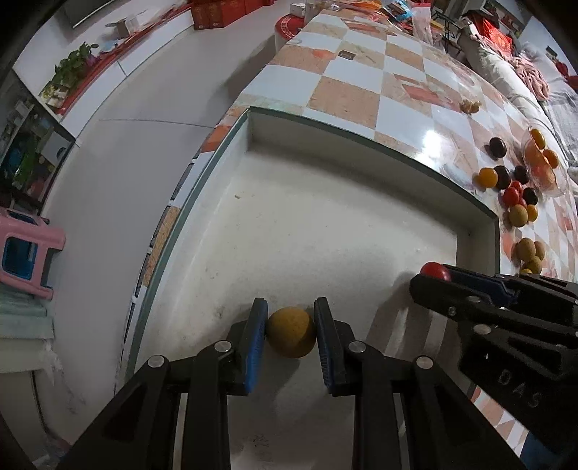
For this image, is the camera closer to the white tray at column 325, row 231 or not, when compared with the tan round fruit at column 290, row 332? no
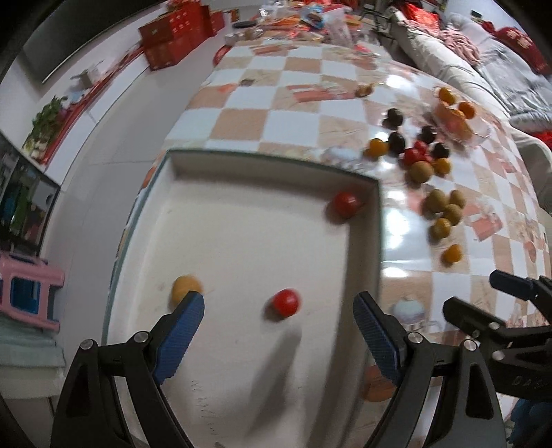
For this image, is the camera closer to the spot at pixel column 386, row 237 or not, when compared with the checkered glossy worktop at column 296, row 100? yes
